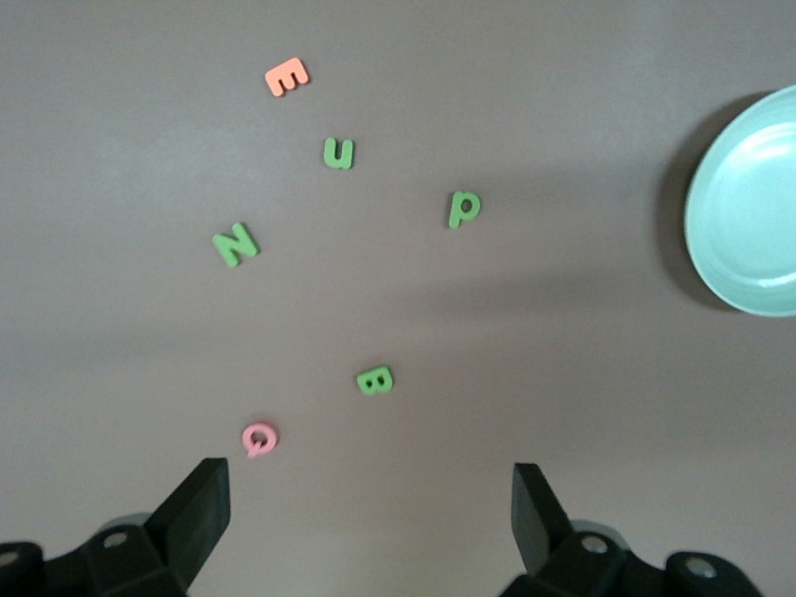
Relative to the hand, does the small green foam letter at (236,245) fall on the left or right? left
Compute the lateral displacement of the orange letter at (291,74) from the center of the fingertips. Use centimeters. left by 8.1 centimeters
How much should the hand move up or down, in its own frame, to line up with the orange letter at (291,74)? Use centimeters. up by 23.0 centimeters
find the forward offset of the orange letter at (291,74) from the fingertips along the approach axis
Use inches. approximately 9.9 inches
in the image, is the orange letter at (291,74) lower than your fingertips no
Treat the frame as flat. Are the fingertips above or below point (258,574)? above
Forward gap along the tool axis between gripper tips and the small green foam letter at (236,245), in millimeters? approximately 270 millimeters
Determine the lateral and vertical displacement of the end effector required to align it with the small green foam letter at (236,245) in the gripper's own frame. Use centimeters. left by 13.6 centimeters, then up by 9.0 centimeters
